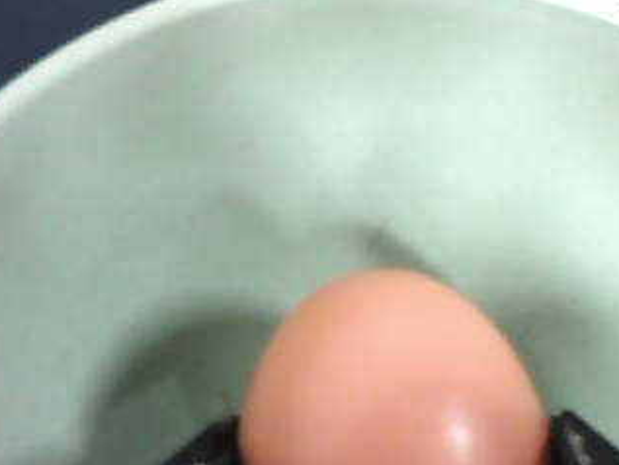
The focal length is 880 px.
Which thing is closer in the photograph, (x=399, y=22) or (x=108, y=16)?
(x=399, y=22)

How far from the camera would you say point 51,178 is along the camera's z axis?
0.369 feet

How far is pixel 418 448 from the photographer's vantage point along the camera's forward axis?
0.348ft

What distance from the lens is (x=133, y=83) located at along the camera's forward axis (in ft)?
0.36

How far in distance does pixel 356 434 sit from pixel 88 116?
0.05m

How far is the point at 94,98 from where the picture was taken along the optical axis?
11.0 cm

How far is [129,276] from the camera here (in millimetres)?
130

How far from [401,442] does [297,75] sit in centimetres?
5.0

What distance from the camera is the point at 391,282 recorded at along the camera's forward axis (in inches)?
4.83

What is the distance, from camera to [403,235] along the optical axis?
0.14 m

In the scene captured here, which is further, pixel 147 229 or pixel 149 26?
pixel 147 229

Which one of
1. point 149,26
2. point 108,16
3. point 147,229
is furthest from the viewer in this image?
point 108,16

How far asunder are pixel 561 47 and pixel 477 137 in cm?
2.0

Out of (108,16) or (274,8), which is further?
(108,16)

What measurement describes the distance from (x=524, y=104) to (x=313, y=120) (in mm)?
30

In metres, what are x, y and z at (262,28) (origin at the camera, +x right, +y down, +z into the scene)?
(-0.006, -0.026, 0.113)

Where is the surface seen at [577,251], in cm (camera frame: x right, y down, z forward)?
(4.2, 0.3, 13.4)

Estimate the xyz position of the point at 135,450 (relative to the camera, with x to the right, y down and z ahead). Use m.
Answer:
(-0.027, 0.034, 0.143)

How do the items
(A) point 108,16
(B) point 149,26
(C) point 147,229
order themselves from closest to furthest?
(B) point 149,26 < (C) point 147,229 < (A) point 108,16

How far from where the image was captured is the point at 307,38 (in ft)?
0.38

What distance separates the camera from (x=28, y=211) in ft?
0.37

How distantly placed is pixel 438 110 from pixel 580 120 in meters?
0.02
